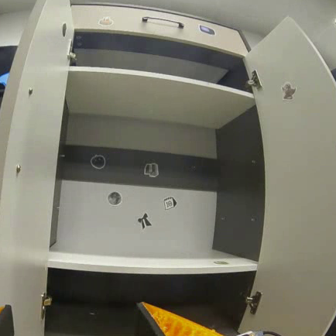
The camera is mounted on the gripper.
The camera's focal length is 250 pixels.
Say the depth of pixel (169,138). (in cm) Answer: 78.7 cm
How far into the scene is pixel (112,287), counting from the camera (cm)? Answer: 62.0 cm
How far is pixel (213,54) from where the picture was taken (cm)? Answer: 66.7 cm
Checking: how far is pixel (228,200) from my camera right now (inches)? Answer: 28.8 in
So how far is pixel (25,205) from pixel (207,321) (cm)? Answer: 56.8 cm
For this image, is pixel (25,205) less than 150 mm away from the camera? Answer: no
